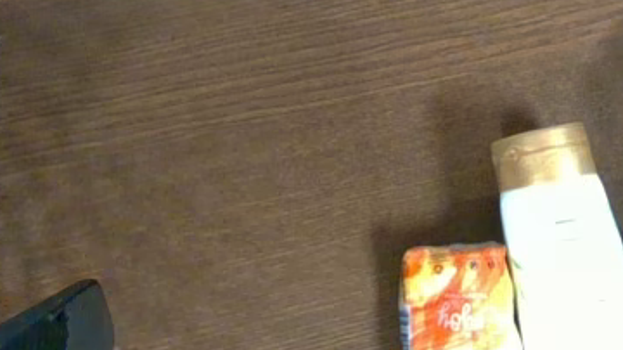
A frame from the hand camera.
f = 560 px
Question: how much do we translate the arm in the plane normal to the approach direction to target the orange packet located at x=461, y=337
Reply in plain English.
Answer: Jog 3.3 centimetres to the right and 13.9 centimetres down.

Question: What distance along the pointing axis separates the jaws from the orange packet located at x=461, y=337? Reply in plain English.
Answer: It's 11.9 centimetres.

